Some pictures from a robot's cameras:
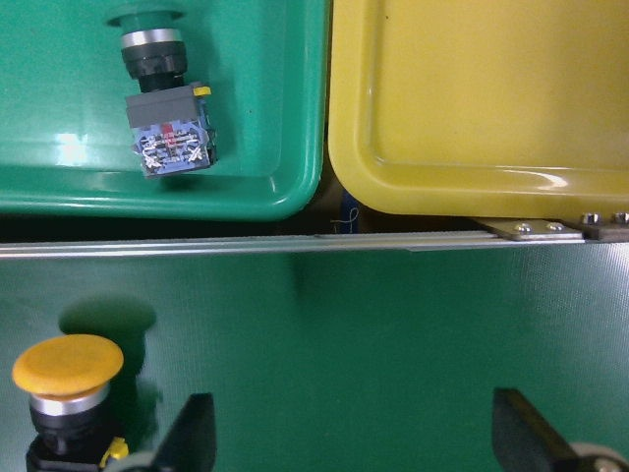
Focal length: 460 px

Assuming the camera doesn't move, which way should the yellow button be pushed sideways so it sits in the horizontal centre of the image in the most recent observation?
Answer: Right
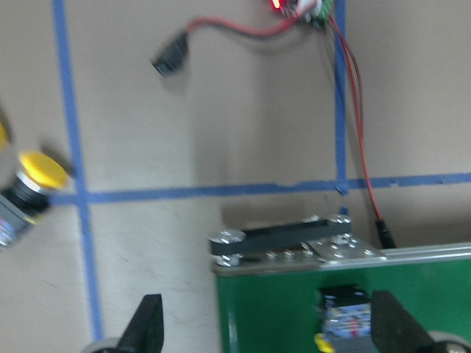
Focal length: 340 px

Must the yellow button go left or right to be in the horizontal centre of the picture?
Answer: Right
